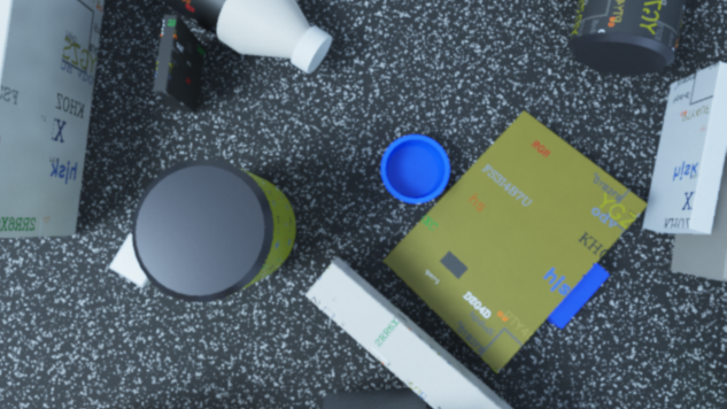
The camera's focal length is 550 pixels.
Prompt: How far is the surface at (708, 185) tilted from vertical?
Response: 90 deg

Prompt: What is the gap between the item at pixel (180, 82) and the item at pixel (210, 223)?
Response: 2.1 in

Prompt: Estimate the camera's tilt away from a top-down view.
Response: 2 deg

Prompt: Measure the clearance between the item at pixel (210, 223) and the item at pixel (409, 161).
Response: 2.6 in

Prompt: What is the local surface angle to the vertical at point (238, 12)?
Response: 67 deg

